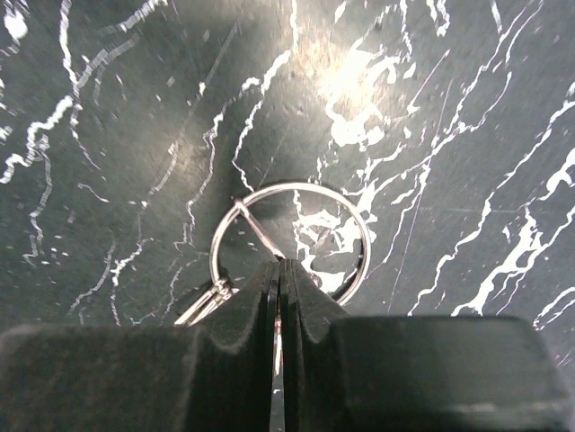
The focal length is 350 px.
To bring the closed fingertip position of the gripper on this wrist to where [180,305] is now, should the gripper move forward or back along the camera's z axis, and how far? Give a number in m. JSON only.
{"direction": "forward", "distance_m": 0.041}

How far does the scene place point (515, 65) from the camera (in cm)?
15.7

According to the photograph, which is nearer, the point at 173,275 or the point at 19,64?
the point at 19,64

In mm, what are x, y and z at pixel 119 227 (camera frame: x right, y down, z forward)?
(-80, 4, 167)

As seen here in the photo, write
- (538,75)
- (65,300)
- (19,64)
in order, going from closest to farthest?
(19,64)
(538,75)
(65,300)

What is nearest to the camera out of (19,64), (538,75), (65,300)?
(19,64)

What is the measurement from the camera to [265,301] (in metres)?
0.101

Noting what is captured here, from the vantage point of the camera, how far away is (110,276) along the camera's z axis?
178 millimetres

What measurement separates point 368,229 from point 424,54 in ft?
0.279

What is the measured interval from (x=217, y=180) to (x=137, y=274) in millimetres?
65

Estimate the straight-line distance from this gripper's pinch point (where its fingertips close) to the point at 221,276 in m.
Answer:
0.047

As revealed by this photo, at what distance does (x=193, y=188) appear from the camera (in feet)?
0.537

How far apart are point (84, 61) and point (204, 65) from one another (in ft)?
0.151

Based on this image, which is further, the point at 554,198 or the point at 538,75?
the point at 554,198

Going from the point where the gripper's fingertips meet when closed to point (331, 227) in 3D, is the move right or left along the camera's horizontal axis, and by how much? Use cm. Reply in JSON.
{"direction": "right", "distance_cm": 3.0}

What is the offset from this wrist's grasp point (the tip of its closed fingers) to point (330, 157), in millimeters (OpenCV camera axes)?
(28, -46, 16)

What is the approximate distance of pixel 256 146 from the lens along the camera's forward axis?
0.159m

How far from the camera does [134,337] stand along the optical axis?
33 millimetres

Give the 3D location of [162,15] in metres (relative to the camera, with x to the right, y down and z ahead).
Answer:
(-0.048, -0.077, 0.133)

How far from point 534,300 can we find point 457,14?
0.581 feet

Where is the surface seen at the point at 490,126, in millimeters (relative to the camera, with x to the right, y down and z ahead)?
(97, -44, 168)

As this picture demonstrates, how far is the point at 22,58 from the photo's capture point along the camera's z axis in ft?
0.438

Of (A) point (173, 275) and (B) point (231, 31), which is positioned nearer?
(B) point (231, 31)

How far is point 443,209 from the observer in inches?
7.26

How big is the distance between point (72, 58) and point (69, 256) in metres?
0.091

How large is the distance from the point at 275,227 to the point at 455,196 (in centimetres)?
9.5

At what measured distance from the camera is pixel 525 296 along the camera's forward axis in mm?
218
